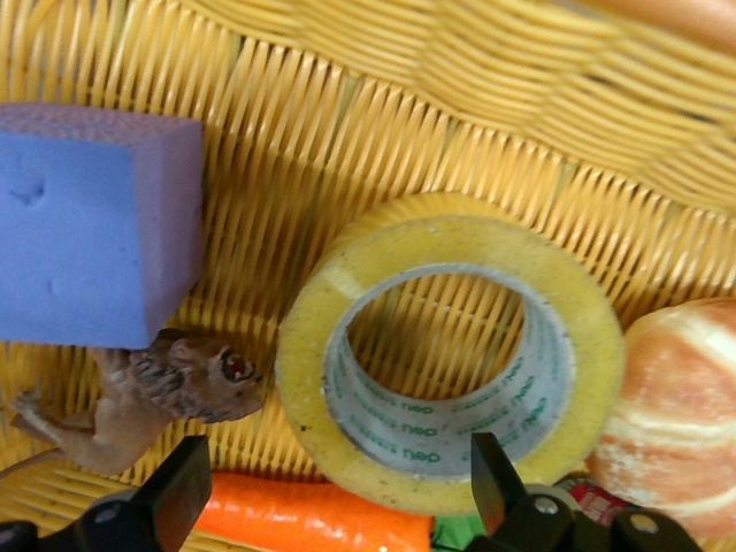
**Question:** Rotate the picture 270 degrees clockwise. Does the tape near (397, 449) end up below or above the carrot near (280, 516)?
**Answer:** above

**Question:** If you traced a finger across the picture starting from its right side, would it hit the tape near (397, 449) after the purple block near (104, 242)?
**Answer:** no

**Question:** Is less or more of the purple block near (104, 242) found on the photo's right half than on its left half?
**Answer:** less

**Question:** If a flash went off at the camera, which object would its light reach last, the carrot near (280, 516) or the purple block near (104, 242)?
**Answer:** the carrot

